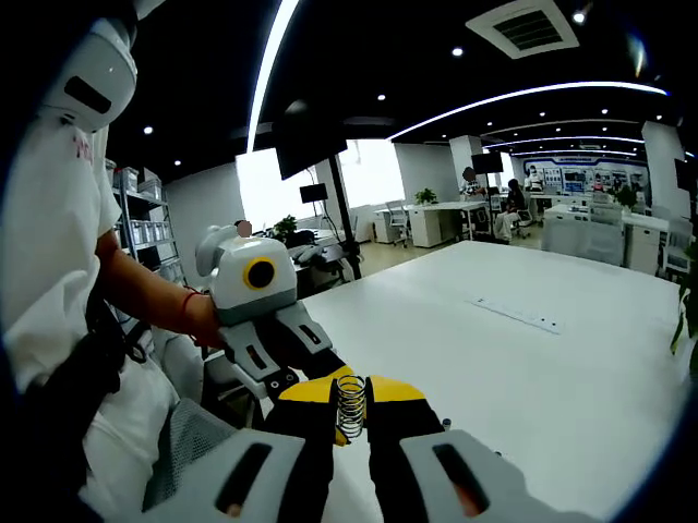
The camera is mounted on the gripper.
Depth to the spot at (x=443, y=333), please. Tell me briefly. About 47.3 centimetres.
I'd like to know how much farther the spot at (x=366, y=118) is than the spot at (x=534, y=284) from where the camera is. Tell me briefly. 336.5 centimetres farther.
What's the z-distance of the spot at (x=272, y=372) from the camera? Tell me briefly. Somewhere near 14.2 centimetres.
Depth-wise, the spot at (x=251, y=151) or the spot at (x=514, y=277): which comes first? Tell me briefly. The spot at (x=514, y=277) is the nearer one.
